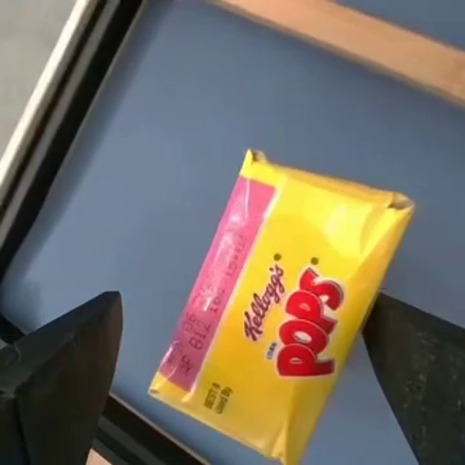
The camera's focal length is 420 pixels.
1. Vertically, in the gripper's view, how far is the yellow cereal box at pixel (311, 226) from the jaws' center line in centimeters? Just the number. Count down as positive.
-2.6
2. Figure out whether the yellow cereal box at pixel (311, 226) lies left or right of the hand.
right
